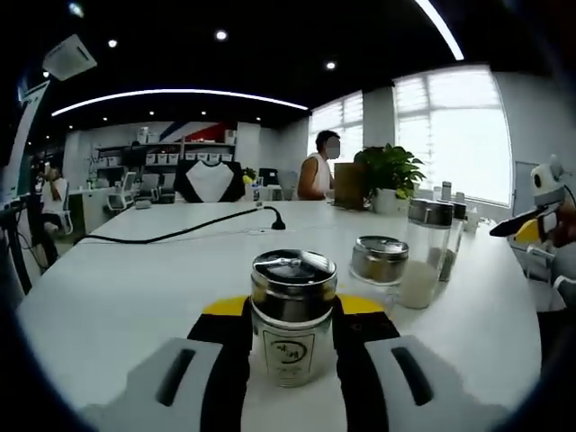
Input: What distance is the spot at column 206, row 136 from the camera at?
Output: Around 429.4 centimeters
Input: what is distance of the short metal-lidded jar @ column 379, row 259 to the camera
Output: Around 11.3 centimeters
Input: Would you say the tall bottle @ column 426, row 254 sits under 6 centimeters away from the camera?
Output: No
